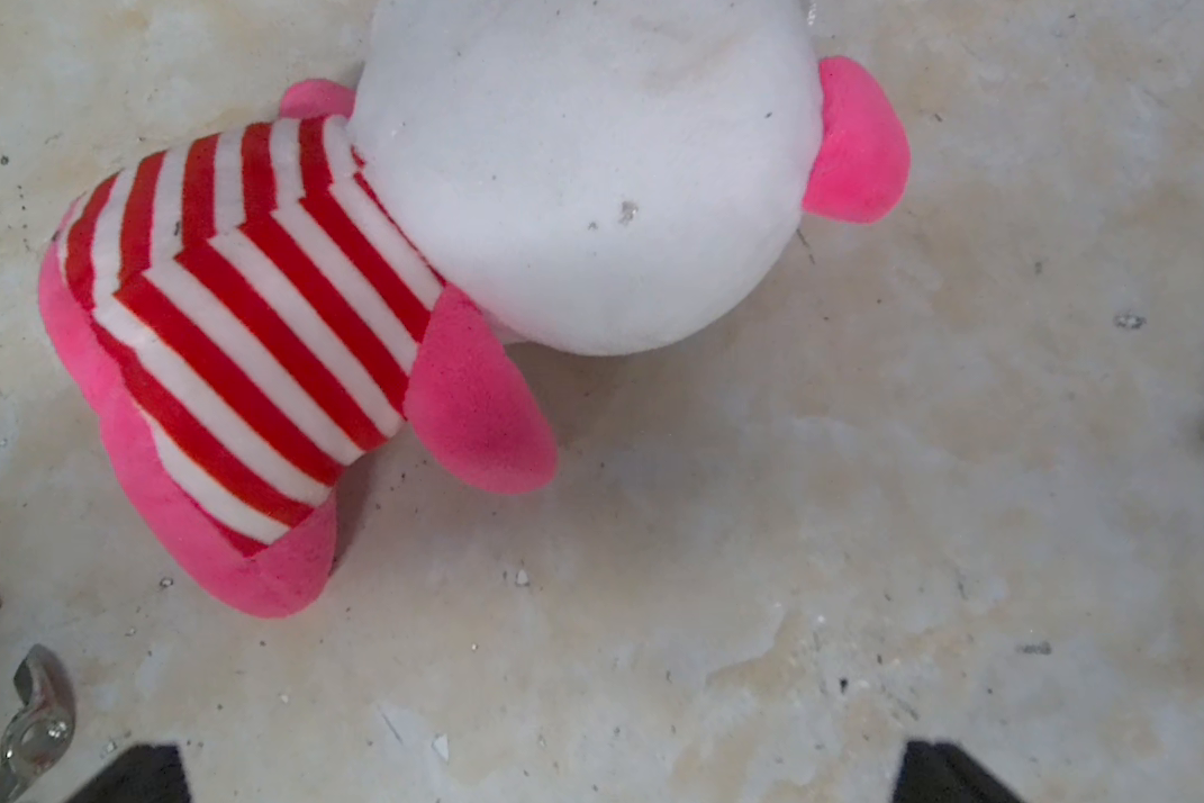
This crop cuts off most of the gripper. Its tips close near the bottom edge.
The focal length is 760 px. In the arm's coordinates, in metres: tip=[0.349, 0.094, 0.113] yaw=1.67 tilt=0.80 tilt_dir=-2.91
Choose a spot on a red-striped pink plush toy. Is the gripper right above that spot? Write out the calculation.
Red-striped pink plush toy: pixel (572, 143)
Spot straight below the gripper: (570, 711)
Gap right in the image ≈ 0.007 m
Gap up in the image ≈ 0.102 m
Image right, in the arm's axes = (cos(yaw), sin(yaw)) = (cos(1.67), sin(1.67)) = (-0.099, 0.995)
Image up, in the arm's axes = (-sin(yaw), cos(yaw)) = (-0.995, -0.099)
Move = gap right * image right + gap up * image up = 0.007 * (-0.099, 0.995) + 0.102 * (-0.995, -0.099) = (-0.102, -0.003) m
Target = tip + move = (0.349, 0.094) + (-0.102, -0.003) = (0.247, 0.091) m
Distance to move = sqrt((-0.102)^2 + (-0.003)^2) = 0.102 m
Lined up (within 0.02 m)? 0.102 >= 0.02, so no
